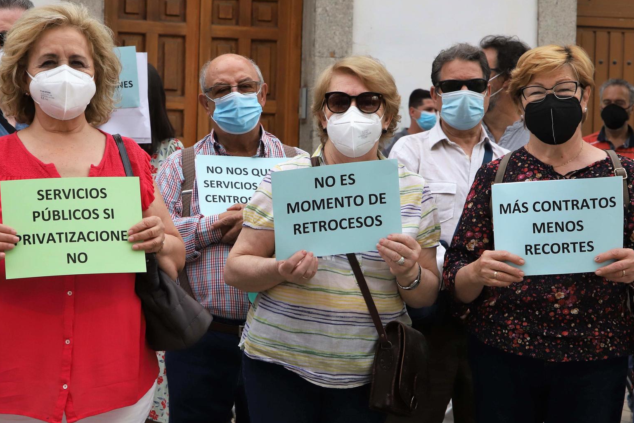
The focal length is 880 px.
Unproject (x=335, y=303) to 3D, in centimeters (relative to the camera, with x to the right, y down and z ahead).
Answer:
(6, 31, 297)

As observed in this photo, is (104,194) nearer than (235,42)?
Yes

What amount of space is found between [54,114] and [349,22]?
529 cm

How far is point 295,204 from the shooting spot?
290 centimetres

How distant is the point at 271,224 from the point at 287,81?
210 inches

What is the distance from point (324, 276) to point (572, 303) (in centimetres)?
88

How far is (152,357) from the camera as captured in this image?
2.92 m

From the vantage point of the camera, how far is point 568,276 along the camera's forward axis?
10.2 feet

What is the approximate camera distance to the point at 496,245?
308cm

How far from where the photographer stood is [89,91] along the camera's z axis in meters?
2.78

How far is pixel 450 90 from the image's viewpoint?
13.2 feet

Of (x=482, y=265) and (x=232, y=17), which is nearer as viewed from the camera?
(x=482, y=265)

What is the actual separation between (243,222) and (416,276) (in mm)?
632

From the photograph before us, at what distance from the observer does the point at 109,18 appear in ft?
25.7

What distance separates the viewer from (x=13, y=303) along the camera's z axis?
8.61 ft

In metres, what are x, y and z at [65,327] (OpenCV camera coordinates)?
(-0.75, 0.35, 2.63)

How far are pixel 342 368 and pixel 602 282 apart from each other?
96 centimetres

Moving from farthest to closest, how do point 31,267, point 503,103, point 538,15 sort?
point 538,15 > point 503,103 > point 31,267

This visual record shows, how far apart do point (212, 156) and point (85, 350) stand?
4.54ft

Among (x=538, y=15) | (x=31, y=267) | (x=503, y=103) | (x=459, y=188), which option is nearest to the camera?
(x=31, y=267)

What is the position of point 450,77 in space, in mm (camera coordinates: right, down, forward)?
(608, -610, 4027)

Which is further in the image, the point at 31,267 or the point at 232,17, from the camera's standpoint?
the point at 232,17

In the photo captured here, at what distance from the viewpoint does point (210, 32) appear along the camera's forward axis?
316 inches
